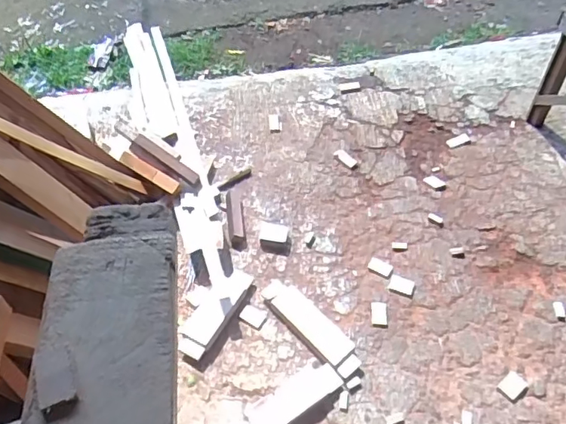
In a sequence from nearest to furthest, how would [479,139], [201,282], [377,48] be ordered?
[201,282], [479,139], [377,48]

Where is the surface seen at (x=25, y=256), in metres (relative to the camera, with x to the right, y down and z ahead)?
(-0.515, 0.089, 1.050)

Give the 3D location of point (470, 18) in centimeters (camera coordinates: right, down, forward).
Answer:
(78.1, -80.9, 219.9)

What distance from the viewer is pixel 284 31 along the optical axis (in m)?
2.173

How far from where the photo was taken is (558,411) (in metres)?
1.197

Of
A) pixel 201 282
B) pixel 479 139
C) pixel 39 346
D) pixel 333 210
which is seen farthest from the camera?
pixel 479 139

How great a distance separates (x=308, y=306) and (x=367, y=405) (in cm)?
25.5

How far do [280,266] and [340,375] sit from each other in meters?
0.313

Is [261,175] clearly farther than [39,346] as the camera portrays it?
Yes

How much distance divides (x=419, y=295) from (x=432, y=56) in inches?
38.80

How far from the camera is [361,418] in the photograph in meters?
1.182

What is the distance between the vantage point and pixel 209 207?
142.7 cm

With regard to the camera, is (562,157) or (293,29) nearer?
(562,157)

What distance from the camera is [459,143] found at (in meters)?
1.663

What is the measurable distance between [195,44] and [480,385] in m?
1.589

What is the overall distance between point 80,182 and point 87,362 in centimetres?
88.7

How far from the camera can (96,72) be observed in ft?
6.525

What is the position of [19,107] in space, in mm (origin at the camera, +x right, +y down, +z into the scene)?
(-581, -230, 1127)

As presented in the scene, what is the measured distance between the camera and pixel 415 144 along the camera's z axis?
5.467 ft

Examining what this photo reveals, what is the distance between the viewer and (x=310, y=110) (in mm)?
1745

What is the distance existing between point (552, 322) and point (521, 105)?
755 millimetres

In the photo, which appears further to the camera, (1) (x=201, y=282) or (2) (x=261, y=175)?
(2) (x=261, y=175)

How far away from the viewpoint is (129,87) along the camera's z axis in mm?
1888
